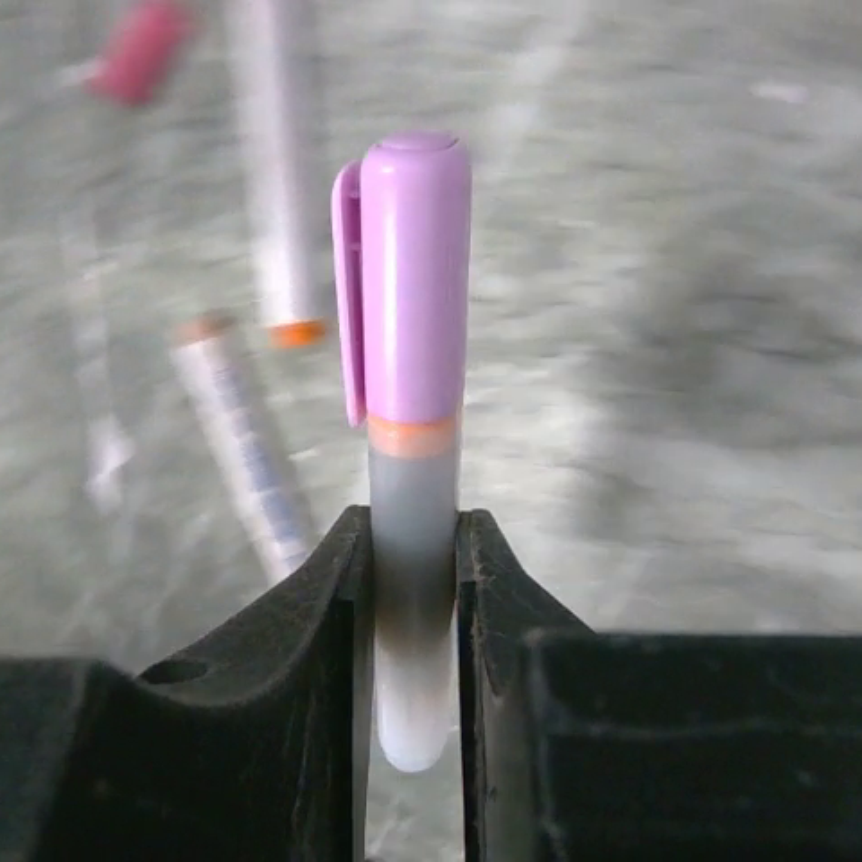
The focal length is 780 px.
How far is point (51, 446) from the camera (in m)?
0.299
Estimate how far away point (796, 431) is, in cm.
16.8
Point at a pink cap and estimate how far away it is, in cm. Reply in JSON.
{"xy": [146, 70], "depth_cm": 21.9}
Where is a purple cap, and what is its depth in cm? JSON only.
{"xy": [399, 189], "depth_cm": 10.1}
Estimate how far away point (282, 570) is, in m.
0.244
